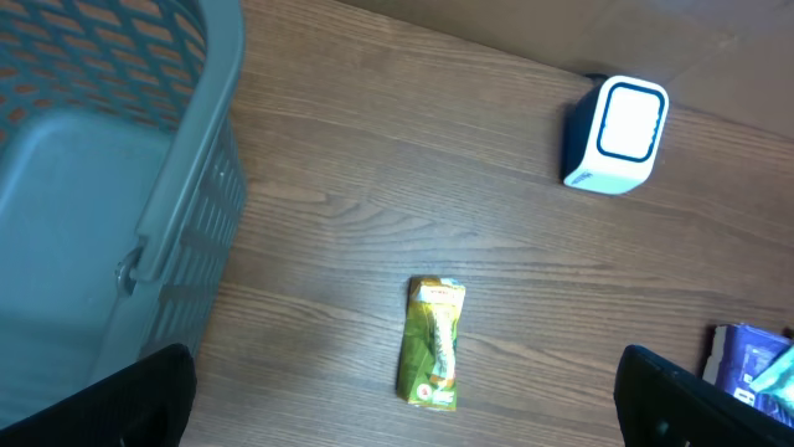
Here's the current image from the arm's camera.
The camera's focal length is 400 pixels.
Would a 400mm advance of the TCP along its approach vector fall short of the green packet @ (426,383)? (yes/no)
no
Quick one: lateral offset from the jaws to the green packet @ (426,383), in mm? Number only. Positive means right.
28
